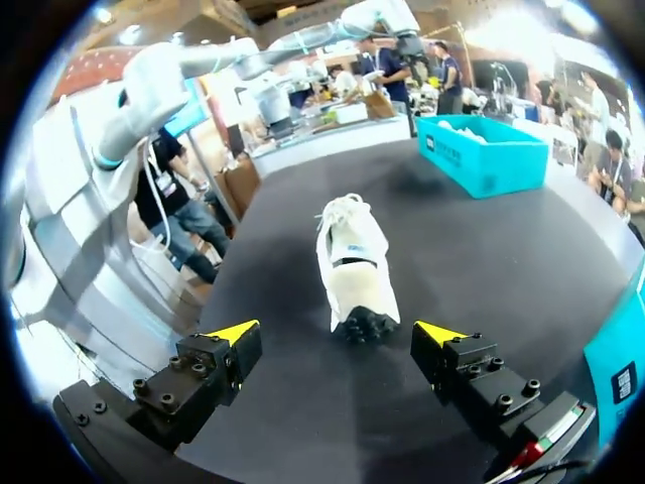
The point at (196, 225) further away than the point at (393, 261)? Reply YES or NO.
YES
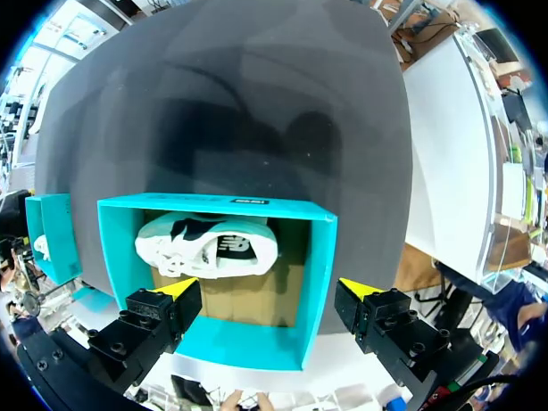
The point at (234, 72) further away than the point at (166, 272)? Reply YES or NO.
YES
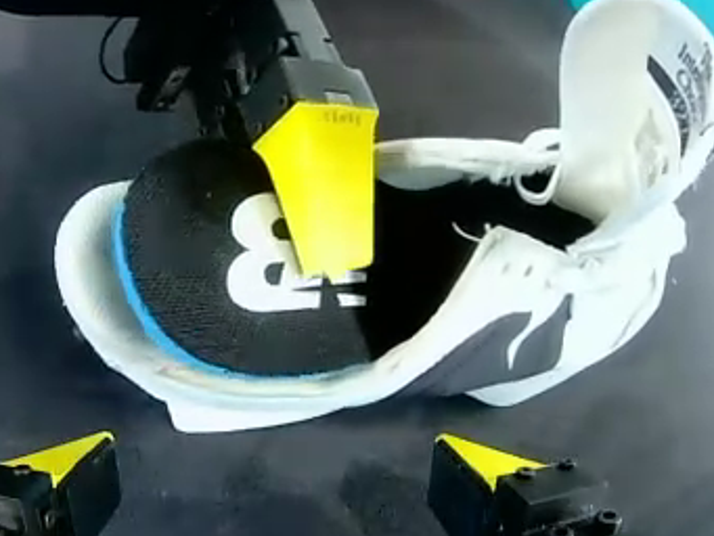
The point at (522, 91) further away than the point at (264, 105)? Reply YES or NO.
YES
